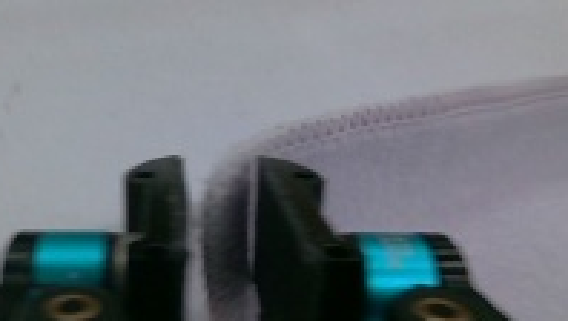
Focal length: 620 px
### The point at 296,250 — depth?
84 millimetres, roughly.

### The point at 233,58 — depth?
206 millimetres, roughly.

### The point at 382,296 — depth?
80 millimetres, roughly.

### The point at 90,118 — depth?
172 millimetres, roughly.

